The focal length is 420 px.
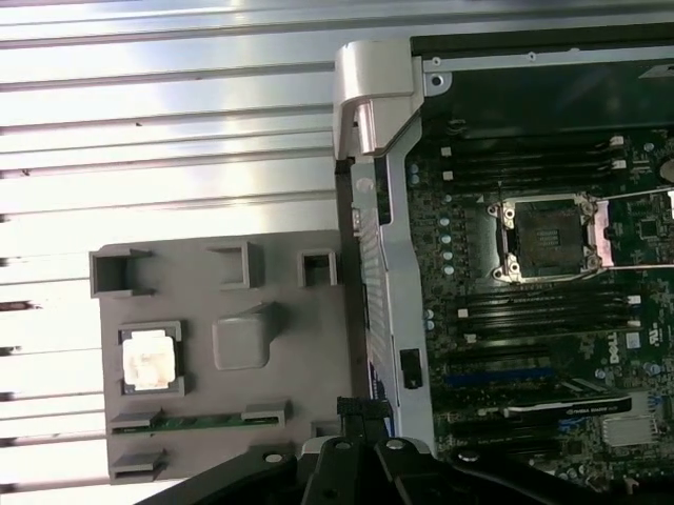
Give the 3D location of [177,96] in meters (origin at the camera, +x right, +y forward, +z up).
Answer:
(-0.146, 0.379, 0.148)

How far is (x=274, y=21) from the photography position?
0.383 m

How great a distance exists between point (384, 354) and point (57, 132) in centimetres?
35.7

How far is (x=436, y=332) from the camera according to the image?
0.357 meters

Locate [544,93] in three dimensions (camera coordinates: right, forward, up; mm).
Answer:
(134, 266, 106)

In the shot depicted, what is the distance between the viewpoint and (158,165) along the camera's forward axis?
0.377 meters

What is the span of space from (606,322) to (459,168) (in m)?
0.184

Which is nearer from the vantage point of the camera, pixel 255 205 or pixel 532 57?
pixel 532 57

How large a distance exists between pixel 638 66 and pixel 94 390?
18.56 inches

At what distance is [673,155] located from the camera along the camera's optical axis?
36.6 cm

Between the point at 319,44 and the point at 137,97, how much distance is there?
0.571 feet

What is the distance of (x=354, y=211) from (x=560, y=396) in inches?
8.16

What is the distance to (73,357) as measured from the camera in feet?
1.205

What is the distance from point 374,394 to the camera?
0.355m

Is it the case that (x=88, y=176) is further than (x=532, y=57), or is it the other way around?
(x=88, y=176)

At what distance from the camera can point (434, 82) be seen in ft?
0.704

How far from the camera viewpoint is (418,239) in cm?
35.9

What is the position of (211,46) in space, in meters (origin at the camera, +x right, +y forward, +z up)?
(-0.116, 0.381, 0.195)

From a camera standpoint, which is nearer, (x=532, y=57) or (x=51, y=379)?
(x=532, y=57)

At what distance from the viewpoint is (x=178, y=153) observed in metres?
0.378

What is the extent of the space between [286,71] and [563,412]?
0.359 meters
